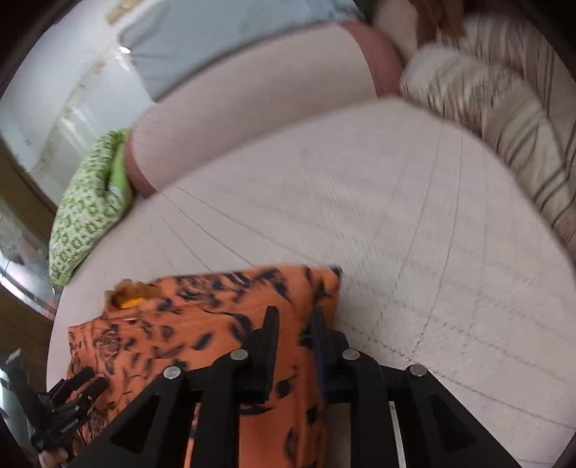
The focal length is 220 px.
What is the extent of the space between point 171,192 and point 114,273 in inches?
9.15

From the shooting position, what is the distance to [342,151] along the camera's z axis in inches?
11.52

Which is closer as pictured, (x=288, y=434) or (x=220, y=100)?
(x=288, y=434)

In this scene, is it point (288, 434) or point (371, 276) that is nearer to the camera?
point (288, 434)

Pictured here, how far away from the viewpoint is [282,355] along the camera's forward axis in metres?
0.130

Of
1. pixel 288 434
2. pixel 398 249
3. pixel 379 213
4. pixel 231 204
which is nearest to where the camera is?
pixel 288 434

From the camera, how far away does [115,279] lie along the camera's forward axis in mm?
342

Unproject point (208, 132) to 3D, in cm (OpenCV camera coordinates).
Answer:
(-19.1, -27.5, 43.2)

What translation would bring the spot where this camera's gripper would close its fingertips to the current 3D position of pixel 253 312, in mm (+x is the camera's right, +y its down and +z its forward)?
(-31, 10, 37)

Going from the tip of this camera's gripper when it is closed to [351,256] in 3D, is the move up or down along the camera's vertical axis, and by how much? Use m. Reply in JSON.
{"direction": "up", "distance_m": 0.032}

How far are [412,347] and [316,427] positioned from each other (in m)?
0.085

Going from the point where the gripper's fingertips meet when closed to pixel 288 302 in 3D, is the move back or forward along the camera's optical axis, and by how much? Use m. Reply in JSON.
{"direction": "forward", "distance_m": 0.025}

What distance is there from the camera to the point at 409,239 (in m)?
0.180

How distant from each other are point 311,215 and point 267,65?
383 millimetres

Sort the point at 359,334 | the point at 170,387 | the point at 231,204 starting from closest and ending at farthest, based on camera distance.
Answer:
the point at 170,387, the point at 359,334, the point at 231,204

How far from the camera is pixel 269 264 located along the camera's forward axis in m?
0.222

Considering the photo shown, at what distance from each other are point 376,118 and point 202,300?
392 millimetres

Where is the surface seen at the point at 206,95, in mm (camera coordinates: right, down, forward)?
(-197, -358, 387)

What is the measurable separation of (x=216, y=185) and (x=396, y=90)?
1.416 feet

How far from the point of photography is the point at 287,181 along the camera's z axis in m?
0.293

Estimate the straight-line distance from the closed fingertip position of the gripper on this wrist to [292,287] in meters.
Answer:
0.032

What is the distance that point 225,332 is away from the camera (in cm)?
16.2

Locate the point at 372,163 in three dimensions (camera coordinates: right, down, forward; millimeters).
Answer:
(101, -113, 254)

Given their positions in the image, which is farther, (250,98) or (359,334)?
(250,98)

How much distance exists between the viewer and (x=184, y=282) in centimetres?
23.3

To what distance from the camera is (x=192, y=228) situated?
1.049 ft

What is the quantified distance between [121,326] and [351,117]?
0.510 metres
